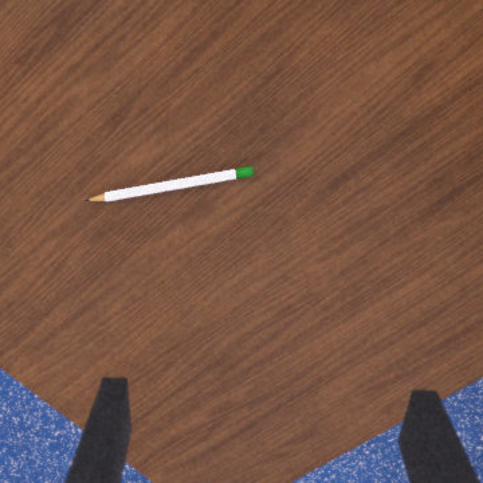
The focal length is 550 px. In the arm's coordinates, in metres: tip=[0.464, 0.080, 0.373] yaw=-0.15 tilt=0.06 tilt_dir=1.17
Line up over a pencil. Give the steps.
Pencil: at (175, 184)
Spot straight below the gripper: (241, 98)
Error right in the image ≈ -0.047 m
Error up in the image ≈ -0.063 m
Image right, in the arm's axes = (cos(yaw), sin(yaw)) = (cos(-0.15), sin(-0.15)) = (0.989, -0.149)
Image up, in the arm's axes = (-sin(yaw), cos(yaw)) = (0.149, 0.989)
Move = error right * image right + error up * image up = -0.047 * (0.989, -0.149) + (-0.063) * (0.149, 0.989) = (-0.056, -0.055) m
Goal = tip + move = (0.464, 0.080) + (-0.056, -0.055) = (0.408, 0.025) m
Distance to move = sqrt((-0.056)^2 + (-0.055)^2) = 0.078 m
Already lined up (within 0.02 m)? 0.078 >= 0.02, so no
